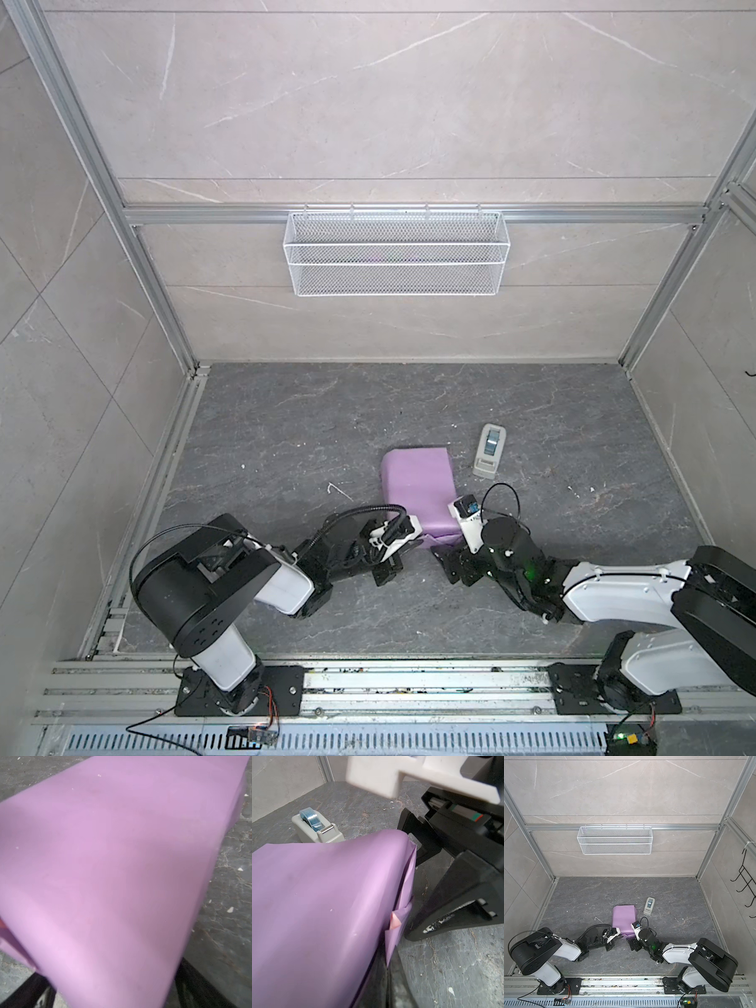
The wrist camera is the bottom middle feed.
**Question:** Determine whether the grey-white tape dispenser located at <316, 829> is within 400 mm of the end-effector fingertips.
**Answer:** yes

